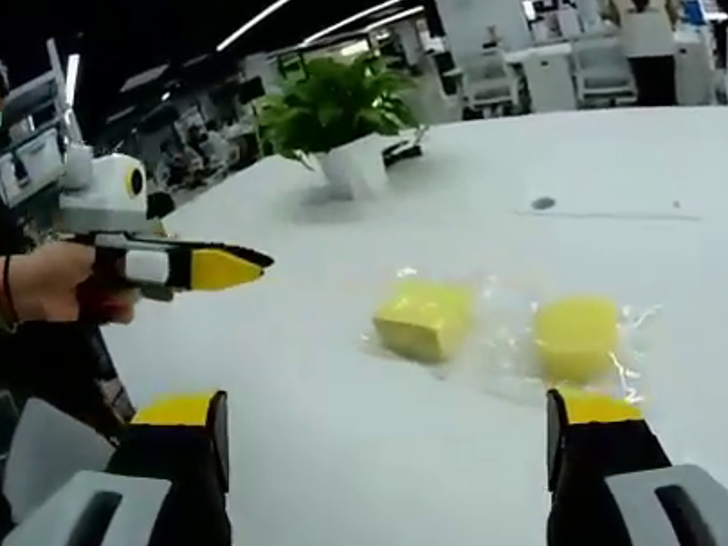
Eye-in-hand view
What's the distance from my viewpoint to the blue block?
not found
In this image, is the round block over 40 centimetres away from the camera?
no
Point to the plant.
column 339, row 109
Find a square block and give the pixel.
column 424, row 316
